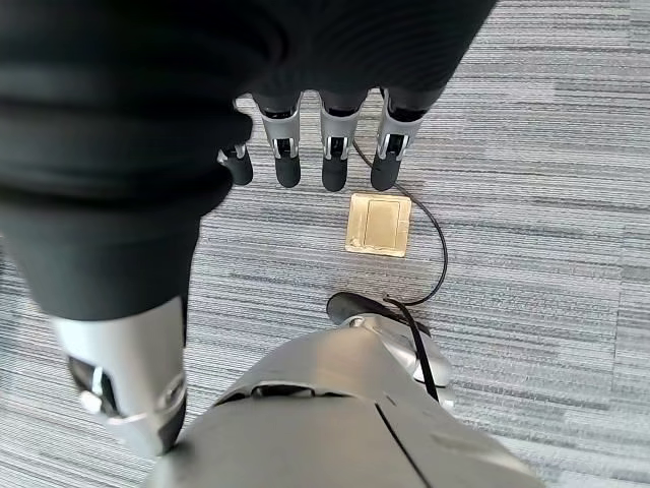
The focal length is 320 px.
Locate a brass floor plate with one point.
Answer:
(378, 225)

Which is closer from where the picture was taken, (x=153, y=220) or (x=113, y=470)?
(x=153, y=220)

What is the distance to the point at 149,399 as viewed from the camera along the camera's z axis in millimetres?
67

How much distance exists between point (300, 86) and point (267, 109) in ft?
0.196

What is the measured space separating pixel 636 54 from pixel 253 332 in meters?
0.806

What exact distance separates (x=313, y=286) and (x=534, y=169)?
0.421 m

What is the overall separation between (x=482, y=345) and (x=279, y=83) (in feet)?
1.931

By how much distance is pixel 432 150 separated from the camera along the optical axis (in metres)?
0.566

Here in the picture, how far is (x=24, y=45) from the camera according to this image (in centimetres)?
3.6

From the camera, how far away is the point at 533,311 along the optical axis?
53.5cm

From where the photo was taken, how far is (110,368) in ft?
0.196

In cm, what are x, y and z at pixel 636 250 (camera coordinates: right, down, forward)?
(52.6, -1.4, 51.3)

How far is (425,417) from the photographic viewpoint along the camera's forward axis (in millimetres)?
106

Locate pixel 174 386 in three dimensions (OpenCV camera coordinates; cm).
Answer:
(-3.0, 2.9, 7.2)

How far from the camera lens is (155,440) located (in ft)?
0.245

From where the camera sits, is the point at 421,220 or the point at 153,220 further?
the point at 421,220

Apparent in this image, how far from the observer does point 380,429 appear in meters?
0.099
